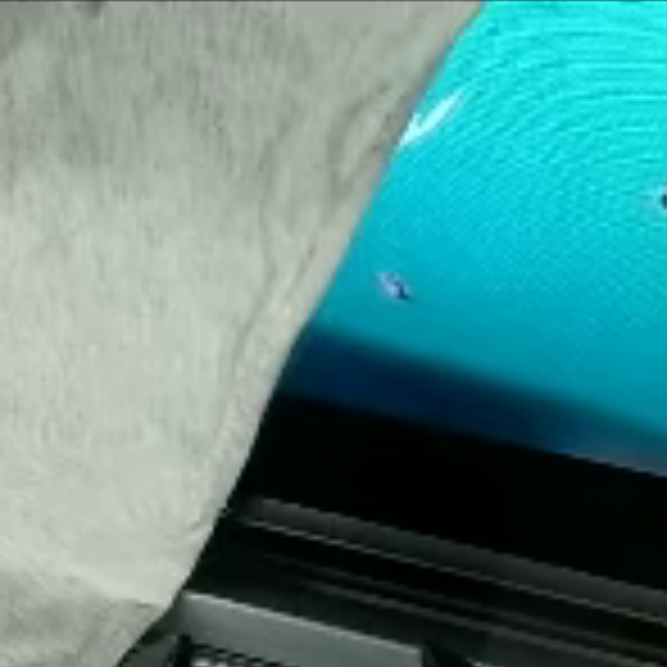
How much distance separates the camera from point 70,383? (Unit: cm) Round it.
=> 36 centimeters
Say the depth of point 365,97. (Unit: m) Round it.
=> 0.29 meters
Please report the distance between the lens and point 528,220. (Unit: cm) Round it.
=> 30 centimeters
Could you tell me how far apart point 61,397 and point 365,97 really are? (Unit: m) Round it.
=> 0.15 meters
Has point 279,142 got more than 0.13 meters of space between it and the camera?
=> yes
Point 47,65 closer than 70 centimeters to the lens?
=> yes
